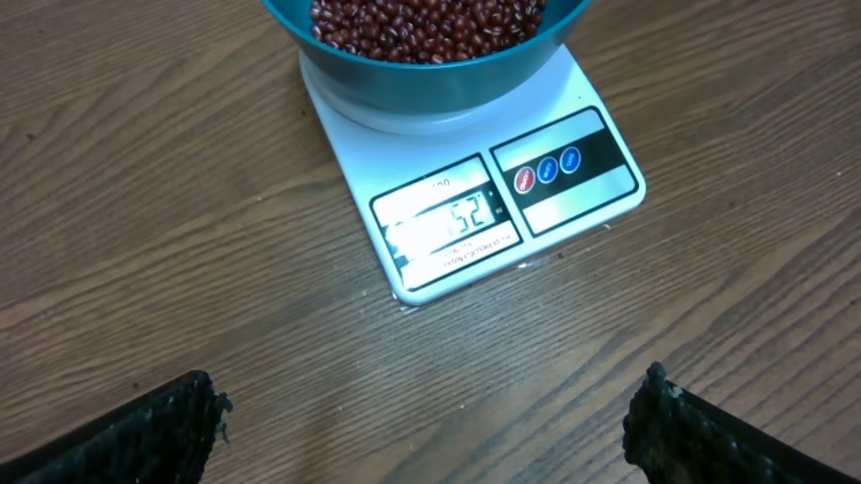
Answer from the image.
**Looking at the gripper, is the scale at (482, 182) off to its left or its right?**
Should be right.

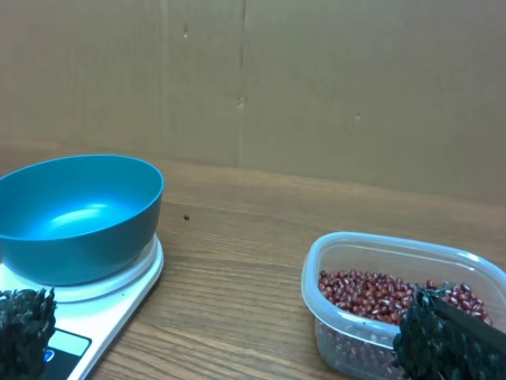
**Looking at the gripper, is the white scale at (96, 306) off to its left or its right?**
Should be left.

